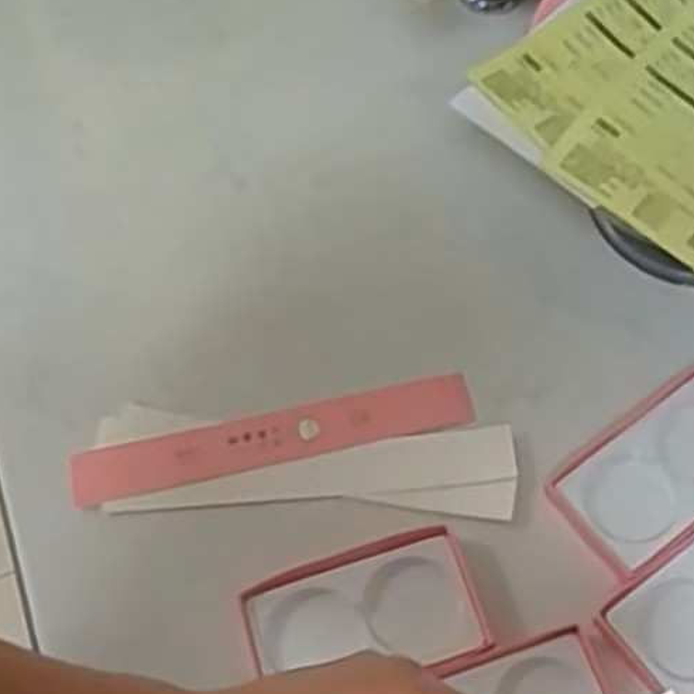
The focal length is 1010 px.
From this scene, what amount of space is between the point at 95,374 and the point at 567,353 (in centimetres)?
34.5

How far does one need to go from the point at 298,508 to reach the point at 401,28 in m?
0.444

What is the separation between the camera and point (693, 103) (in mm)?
638

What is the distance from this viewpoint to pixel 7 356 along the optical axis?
0.760m

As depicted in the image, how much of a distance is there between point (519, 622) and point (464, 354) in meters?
0.195

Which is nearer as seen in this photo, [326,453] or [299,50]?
[326,453]

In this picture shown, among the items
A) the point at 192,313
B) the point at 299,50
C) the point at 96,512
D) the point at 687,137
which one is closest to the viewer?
the point at 687,137

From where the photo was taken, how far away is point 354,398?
0.724m

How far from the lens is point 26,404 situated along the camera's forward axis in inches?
29.13

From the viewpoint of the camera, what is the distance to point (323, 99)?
849mm

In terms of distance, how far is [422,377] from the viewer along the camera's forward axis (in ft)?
2.388

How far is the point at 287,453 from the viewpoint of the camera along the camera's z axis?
0.708 m

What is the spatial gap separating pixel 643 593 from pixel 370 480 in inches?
7.61

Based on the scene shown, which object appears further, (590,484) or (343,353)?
(343,353)

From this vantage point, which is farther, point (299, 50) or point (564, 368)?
point (299, 50)

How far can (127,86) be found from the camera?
2.811ft

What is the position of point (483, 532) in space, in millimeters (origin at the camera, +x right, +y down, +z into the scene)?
(91, 124, 672)

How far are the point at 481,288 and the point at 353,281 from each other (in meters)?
0.098

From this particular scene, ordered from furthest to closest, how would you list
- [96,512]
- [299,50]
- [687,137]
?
[299,50], [96,512], [687,137]

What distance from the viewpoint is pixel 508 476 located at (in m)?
0.681

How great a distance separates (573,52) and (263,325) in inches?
11.54

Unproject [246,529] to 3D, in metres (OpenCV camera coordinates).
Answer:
(-0.067, 0.123, 0.683)

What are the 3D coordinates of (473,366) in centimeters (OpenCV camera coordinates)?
(9.2, 1.4, 73.2)
